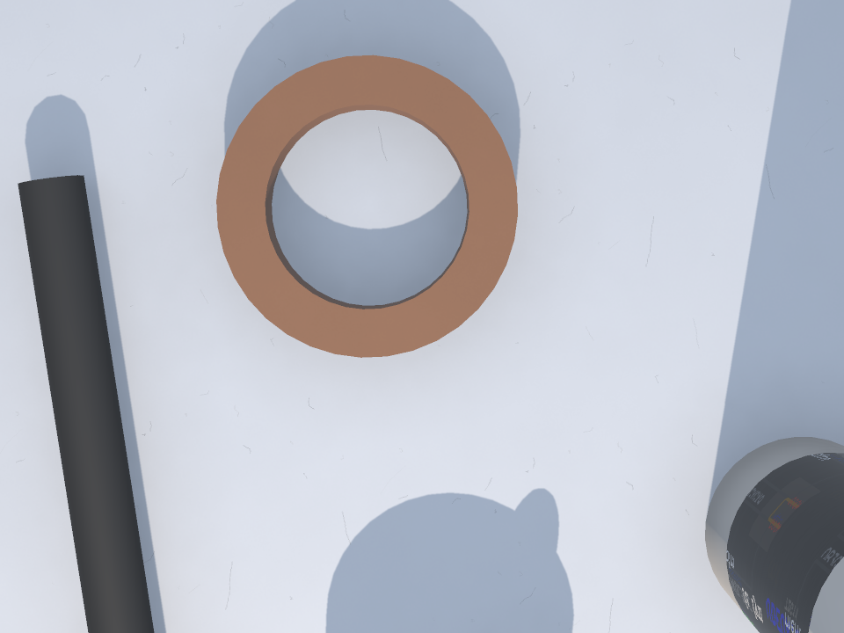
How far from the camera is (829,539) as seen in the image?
0.430m

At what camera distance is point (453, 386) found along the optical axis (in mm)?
560

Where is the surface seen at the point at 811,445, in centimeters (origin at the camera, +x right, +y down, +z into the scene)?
(14.7, 4.9, 54.0)

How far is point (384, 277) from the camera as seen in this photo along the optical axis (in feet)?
1.828

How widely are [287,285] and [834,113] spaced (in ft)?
0.725

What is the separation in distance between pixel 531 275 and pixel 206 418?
139mm

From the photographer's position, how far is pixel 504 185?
0.531 m

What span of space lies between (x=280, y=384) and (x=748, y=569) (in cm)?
19.1

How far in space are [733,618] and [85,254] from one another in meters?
0.289

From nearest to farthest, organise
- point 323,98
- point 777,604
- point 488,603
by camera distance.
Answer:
point 777,604 → point 323,98 → point 488,603

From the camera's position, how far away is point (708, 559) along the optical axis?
564 millimetres

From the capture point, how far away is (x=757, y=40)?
1.809 ft

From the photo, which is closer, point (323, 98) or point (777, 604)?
point (777, 604)

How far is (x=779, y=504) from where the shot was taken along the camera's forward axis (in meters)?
0.487

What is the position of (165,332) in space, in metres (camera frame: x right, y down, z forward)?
(-0.100, 0.006, 0.558)

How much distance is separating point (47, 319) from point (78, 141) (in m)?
0.072

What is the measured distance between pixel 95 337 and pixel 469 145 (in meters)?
0.157

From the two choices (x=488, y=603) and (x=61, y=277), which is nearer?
(x=61, y=277)

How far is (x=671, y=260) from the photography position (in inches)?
21.92

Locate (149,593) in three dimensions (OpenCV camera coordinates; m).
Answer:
(-0.108, 0.110, 0.565)

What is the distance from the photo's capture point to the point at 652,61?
0.552 metres

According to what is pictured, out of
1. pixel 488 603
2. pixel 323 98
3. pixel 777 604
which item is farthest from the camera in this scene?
pixel 488 603

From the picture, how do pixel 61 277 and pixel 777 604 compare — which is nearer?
pixel 777 604
